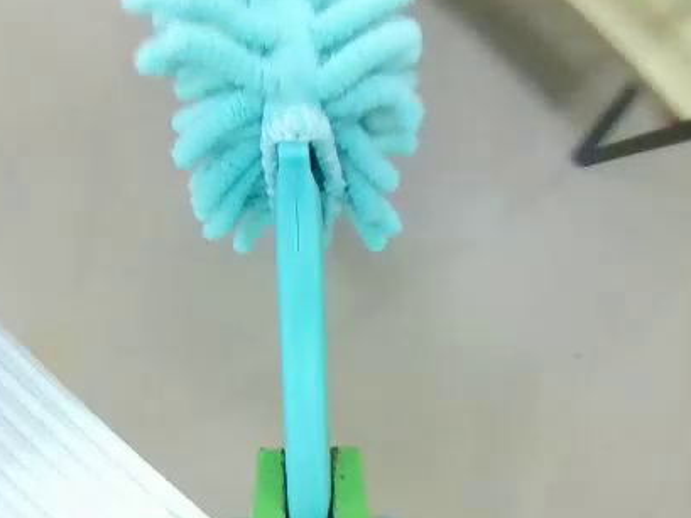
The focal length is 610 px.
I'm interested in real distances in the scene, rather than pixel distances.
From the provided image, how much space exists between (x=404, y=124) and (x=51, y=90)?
0.38 metres

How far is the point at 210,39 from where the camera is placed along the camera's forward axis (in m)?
0.12

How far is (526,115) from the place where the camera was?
1.379 ft

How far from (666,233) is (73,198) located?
17.73 inches

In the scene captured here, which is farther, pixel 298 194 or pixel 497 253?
pixel 497 253

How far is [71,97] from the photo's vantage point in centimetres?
41.6

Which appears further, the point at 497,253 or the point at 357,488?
the point at 497,253

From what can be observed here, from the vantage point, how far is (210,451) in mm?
437

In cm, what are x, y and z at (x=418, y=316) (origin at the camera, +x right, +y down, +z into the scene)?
(5.2, 4.0, 42.9)

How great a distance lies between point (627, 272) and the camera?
42.8 centimetres

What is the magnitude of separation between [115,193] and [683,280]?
438mm

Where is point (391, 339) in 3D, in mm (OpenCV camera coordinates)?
(33, 57, 431)

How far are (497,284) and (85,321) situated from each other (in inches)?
12.07

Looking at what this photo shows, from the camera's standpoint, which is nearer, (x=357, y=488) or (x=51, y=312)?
(x=357, y=488)

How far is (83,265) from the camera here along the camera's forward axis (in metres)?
0.43

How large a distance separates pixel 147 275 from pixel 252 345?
0.09 metres

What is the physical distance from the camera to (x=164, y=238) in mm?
424

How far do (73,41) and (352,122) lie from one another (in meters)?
0.38

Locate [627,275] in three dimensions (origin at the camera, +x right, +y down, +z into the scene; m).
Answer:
(0.214, 0.010, 0.428)

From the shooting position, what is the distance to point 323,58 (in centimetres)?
12.7

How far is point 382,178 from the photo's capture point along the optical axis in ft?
0.45
